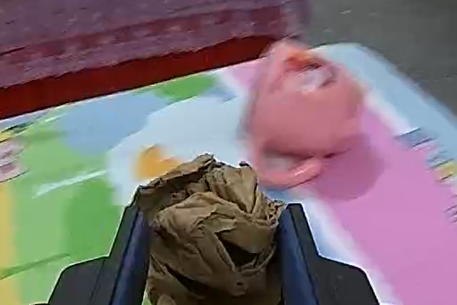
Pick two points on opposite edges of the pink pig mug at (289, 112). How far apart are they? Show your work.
True size ≈ 8.3 cm
Endpoints: (252, 75), (334, 157)
Size in pixels = sqrt((334 - 252)^2 + (157 - 75)^2) = 116 px
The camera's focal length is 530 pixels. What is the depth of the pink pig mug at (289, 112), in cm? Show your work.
Distance from the camera = focal length * true size / size in pixels = 530 * 8.3 / 116 = 37.9 cm
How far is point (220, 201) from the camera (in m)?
0.110
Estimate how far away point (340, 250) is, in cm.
30.5
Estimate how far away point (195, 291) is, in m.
0.108
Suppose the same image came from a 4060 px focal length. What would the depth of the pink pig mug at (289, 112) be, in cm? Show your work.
Distance from the camera = focal length * true size / size in pixels = 4060 * 8.3 / 116 = 290.5 cm
